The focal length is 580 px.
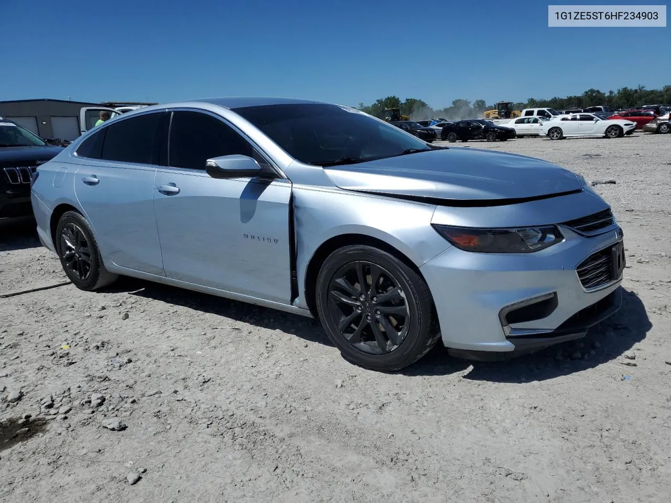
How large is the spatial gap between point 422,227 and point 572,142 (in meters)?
28.3

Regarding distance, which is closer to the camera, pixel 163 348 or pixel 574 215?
pixel 574 215

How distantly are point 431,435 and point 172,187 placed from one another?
259 cm

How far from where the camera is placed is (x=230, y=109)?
4176mm

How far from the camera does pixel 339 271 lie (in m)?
3.46

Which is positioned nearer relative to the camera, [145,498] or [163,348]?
[145,498]

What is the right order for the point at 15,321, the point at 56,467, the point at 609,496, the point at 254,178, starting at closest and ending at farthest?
the point at 609,496, the point at 56,467, the point at 254,178, the point at 15,321

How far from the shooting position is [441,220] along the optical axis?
3078 millimetres

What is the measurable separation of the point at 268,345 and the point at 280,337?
0.51ft

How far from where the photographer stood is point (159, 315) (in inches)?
187

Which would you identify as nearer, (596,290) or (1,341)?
(596,290)

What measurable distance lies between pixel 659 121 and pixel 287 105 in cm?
3236

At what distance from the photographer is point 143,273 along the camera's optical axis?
15.5 ft

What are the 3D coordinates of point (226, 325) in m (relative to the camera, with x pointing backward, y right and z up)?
(-4.42, -0.82, -0.56)

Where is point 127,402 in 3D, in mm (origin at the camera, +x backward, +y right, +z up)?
(-3283, -1170, -849)

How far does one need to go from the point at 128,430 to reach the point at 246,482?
2.69 feet

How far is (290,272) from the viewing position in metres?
3.69

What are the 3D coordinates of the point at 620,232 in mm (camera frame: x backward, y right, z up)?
(-3564, 1737, 113)

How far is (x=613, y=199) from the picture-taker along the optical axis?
8.85m

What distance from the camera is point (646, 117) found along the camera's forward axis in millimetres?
34406

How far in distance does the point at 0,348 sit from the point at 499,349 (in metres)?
3.43

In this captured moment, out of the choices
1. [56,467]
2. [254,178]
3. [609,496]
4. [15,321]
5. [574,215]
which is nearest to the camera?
[609,496]

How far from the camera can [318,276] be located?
11.7 ft
